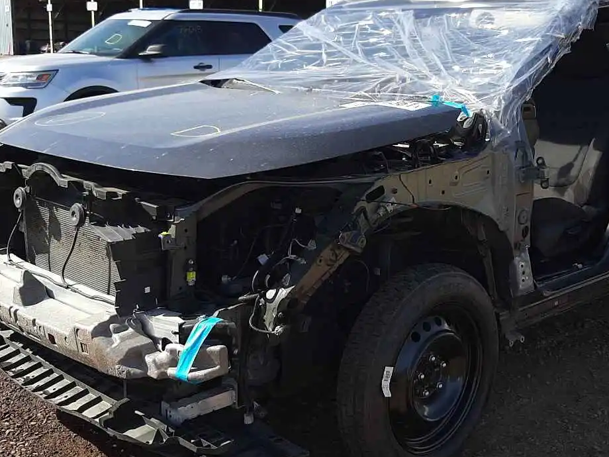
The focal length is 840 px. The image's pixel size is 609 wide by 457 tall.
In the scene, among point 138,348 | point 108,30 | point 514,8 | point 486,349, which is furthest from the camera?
point 108,30

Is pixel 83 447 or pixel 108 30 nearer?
pixel 83 447

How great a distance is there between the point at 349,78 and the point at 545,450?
6.63ft

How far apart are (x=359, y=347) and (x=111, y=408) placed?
94 centimetres

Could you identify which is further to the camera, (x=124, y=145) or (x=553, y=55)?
(x=553, y=55)

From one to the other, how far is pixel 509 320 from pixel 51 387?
1973 mm

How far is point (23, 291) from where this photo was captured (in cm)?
358

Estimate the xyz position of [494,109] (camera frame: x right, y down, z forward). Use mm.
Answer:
(826, -516, 3615)

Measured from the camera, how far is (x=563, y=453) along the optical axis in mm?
3696

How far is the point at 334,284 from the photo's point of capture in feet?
11.1

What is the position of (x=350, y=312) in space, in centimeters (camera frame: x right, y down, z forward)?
(19, 34, 343)

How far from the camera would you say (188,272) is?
3.15m

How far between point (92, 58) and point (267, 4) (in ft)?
94.1

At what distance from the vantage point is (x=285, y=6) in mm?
40419

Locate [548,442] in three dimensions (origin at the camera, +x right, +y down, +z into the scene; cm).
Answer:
(111, 98, 379)

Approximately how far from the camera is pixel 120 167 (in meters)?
3.12

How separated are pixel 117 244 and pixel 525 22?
7.78 feet

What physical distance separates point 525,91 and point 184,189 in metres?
1.61

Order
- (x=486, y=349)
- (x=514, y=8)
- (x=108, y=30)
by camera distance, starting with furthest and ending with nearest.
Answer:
1. (x=108, y=30)
2. (x=514, y=8)
3. (x=486, y=349)

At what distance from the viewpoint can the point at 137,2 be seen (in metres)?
43.8

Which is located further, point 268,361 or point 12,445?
point 12,445

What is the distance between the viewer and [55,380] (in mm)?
3497

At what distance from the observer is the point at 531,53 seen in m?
3.92
